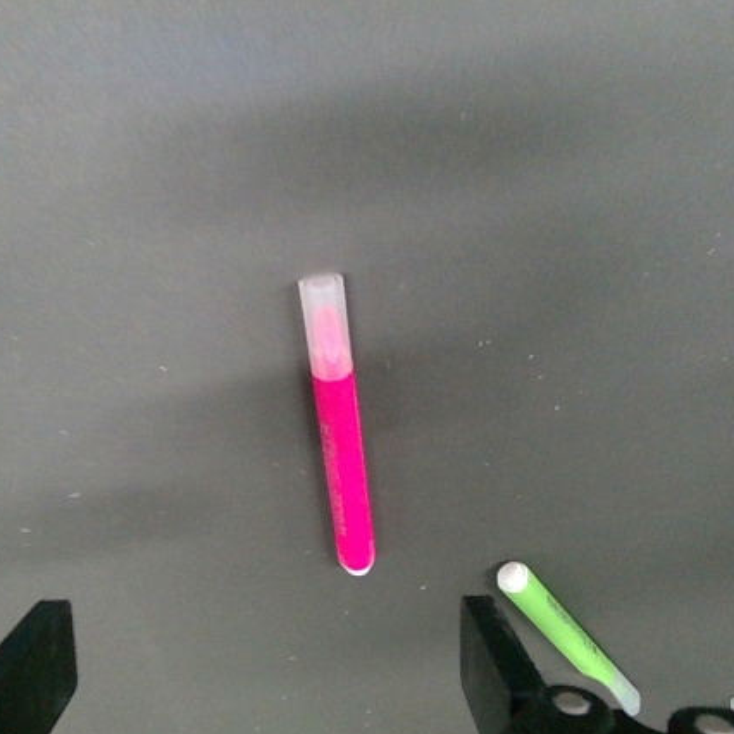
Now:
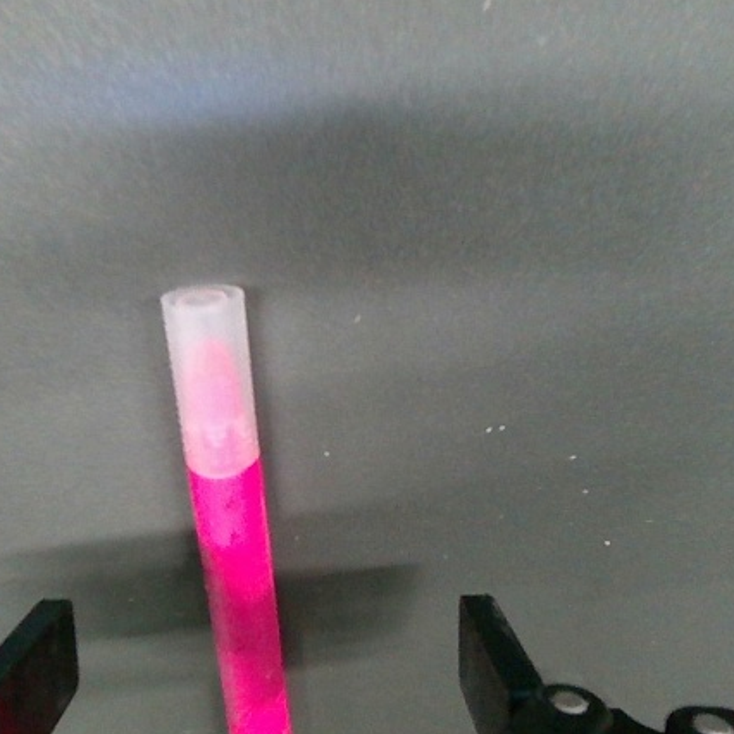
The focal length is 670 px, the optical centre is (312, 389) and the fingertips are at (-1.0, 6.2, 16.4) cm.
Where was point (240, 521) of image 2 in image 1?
[342, 405]
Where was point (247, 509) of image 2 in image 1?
[347, 397]
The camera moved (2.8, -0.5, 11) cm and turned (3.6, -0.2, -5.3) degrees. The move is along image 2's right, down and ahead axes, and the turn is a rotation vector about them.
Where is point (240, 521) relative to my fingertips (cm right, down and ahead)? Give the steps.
In image 1: (342, 405)
Lens distortion: small
Without the rotation = (342, 405) rotated by (-3.6, 0.2, 5.3) degrees = (341, 450)
Disparity in x = 341 - 240 = 101 px
Pixels from centre = 341 - 312 = 29 px
Depth = (focal length * move right - pixels from centre * move ahead) / disparity = (670 * 2.8 - 29 * 11) / 101 = (1876 - 319) / 101 = 1557 / 101 = 15.4 cm
Right of the camera = (x - centre x) * depth / focal length = (240 - 312) * 15.4 / 670 = -1.7 cm
Down from the camera = (y - centre y) * depth / focal length = (521 - 389) * 15.4 / 670 = 3.0 cm
Offset = (right, down, depth) - fingertips = (-1.7, 3.0, 15.4) - (-1.0, 6.2, 16.4) = (-0.7, -3.2, -1.0) cm
Between the fingers? no
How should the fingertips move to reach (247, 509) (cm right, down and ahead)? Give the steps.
In image 1: (347, 397)
Lens distortion: small
Without the rotation = (347, 397) rotated by (-3.6, 0.2, 5.3) degrees = (347, 442)
Disparity in x = 347 - 247 = 100 px
Pixels from centre = 347 - 312 = 35 px
Depth = (focal length * move right - pixels from centre * move ahead) / disparity = (670 * 2.8 - 35 * 11) / 100 = (1876 - 385) / 100 = 1491 / 100 = 14.9 cm
Right of the camera = (x - centre x) * depth / focal length = (247 - 312) * 14.9 / 670 = -1.4 cm
Down from the camera = (y - centre y) * depth / focal length = (509 - 389) * 14.9 / 670 = 2.7 cm
Offset = (right, down, depth) - fingertips = (-1.4, 2.7, 14.9) - (-1.0, 6.2, 16.4) = (-0.4, -3.5, -1.5) cm
Between the fingers? no
